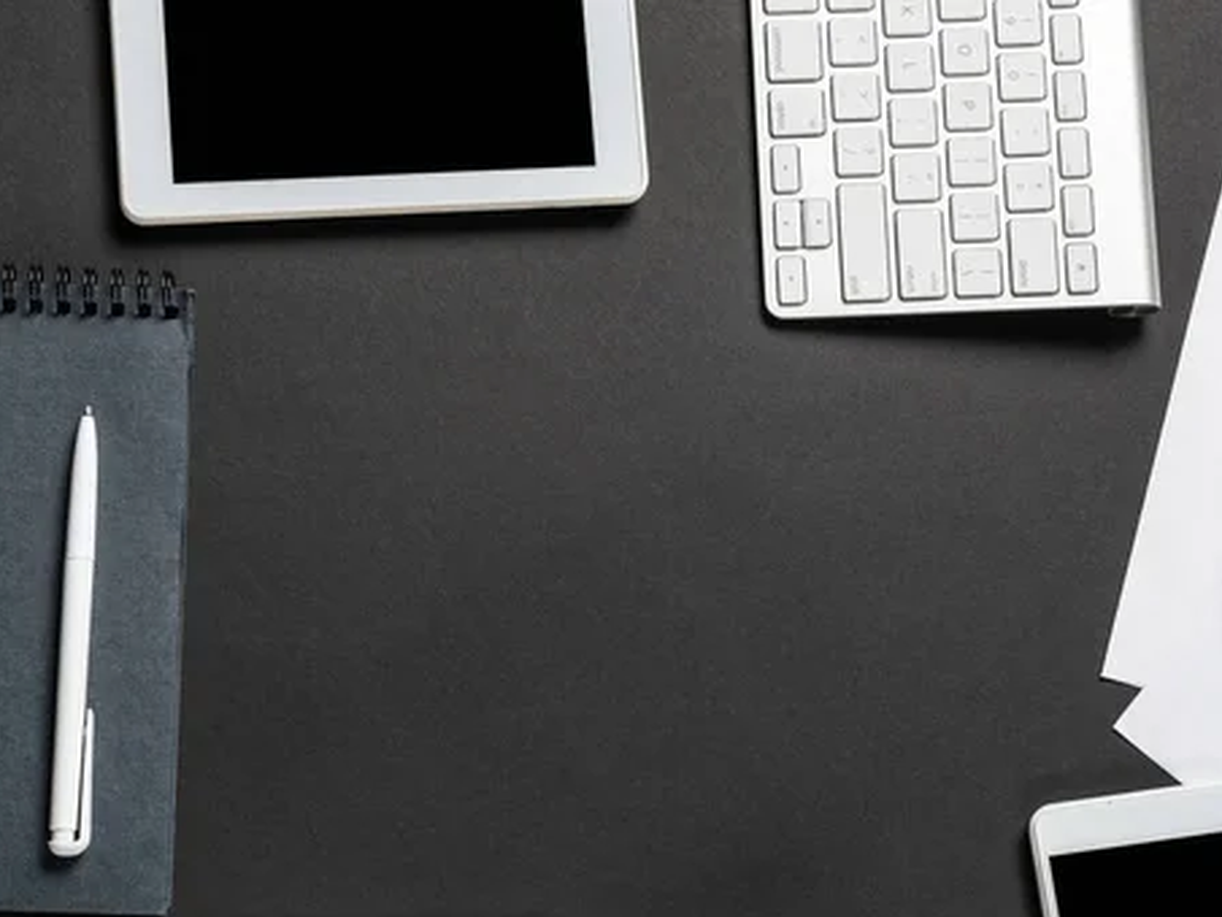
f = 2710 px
the keyboard key at 863,242 width estimate (centimetres) = 1.4
the pen clip width estimate (centimetres) = 0.4
the keyboard key at 863,242 longest dimension (centimetres) = 3.8
camera-to-pen clip distance (centimetres) = 86.3
